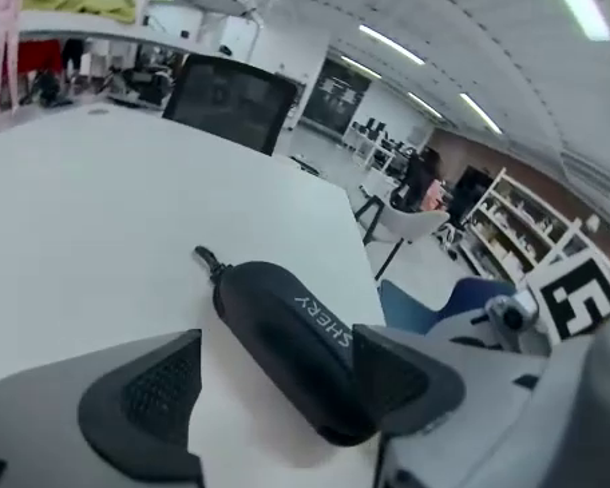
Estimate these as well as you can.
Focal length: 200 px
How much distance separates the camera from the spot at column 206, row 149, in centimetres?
39
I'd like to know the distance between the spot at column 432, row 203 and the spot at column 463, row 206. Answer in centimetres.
195
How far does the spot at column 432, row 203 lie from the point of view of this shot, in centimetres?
266
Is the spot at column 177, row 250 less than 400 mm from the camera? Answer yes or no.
Yes.
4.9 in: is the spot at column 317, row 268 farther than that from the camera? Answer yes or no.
Yes.
